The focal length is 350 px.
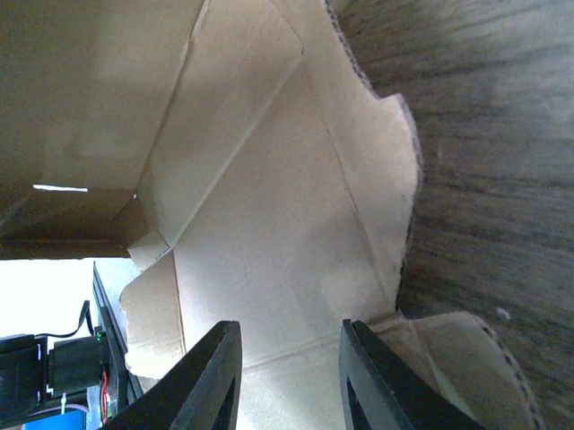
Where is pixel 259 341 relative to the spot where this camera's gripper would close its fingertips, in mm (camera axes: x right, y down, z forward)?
(-12, 18, 50)

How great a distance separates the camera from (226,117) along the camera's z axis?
16.5 cm

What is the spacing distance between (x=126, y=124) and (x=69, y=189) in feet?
0.20

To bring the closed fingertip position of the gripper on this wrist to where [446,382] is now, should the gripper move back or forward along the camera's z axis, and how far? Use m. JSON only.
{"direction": "back", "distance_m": 0.018}

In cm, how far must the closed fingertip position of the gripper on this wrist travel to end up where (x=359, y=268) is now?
2.8

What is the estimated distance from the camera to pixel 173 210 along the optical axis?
0.22 m

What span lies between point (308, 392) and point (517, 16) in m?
0.12

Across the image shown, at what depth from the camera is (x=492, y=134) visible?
0.07 metres

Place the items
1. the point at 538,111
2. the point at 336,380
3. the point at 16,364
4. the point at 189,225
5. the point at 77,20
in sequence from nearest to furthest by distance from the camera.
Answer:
1. the point at 538,111
2. the point at 336,380
3. the point at 77,20
4. the point at 189,225
5. the point at 16,364

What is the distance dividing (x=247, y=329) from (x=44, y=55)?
14.2 cm

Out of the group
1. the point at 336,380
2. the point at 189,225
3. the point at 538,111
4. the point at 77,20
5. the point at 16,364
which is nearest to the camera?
the point at 538,111

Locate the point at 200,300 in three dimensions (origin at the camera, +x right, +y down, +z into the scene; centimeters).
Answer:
(-4.8, 4.8, 19.7)

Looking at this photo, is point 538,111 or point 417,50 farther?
point 417,50

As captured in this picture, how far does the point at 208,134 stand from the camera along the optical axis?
0.18 meters

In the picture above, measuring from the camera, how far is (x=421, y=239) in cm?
8.2

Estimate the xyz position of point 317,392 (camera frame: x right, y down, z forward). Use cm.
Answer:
(1.1, 6.0, 11.6)

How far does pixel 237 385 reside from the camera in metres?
0.10

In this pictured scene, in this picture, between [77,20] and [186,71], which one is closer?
[77,20]

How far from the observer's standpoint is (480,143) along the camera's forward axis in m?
0.07

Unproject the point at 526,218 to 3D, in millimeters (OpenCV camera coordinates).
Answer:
(45, 1, 64)

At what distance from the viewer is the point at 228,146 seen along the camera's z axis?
0.555ft

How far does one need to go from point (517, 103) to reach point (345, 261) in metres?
0.06

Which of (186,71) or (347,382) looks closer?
(347,382)

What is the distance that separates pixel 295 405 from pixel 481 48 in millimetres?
122

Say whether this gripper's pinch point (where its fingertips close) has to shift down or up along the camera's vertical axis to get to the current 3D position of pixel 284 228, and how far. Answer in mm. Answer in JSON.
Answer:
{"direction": "up", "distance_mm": 29}

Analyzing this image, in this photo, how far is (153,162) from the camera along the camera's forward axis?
21.4 cm

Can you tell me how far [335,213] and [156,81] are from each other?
120 mm
